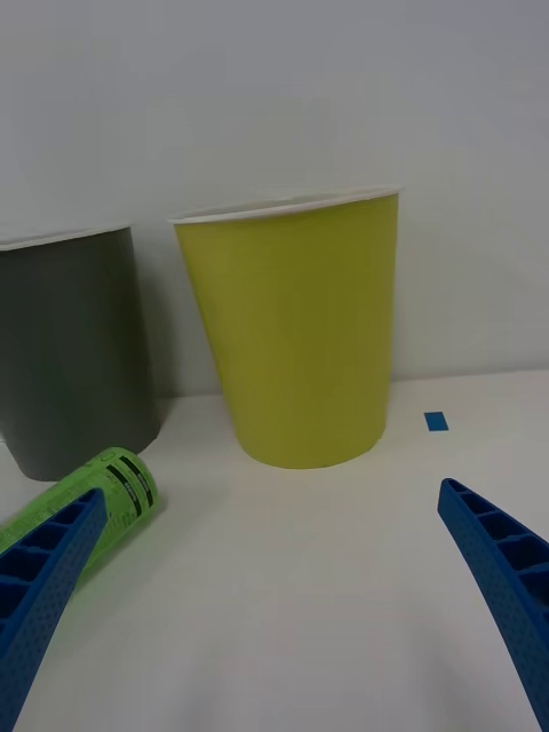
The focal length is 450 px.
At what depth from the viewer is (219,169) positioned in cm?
48.1

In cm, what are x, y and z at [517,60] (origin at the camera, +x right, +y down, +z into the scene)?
(22.9, -28.8, 41.7)

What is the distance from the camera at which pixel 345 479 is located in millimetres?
392

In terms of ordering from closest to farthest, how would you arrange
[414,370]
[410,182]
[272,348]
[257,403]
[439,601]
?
[439,601]
[272,348]
[257,403]
[410,182]
[414,370]

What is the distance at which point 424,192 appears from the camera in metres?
0.471

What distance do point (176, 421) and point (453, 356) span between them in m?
0.342

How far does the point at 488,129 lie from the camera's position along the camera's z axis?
44.2cm

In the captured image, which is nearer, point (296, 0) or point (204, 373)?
point (296, 0)

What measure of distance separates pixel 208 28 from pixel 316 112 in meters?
0.129

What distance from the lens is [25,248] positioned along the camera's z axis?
1.138 feet

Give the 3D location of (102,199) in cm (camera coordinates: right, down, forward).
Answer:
(-19.3, -19.0, 50.5)

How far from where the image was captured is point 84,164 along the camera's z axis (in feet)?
1.614

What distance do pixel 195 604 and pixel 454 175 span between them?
46.0 centimetres

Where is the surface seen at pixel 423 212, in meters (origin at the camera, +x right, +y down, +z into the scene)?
(0.162, -0.166, 0.479)

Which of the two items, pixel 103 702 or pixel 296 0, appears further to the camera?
pixel 296 0

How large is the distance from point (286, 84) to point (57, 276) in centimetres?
29.2

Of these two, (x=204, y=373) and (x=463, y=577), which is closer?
(x=463, y=577)

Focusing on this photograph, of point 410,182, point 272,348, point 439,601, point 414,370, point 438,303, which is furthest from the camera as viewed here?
point 414,370

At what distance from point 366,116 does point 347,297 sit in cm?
22.4

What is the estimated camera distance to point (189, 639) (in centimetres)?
26.9

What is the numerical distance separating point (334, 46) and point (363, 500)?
1.385ft

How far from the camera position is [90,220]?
51.6 cm

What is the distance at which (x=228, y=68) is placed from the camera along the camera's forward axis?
0.442 meters
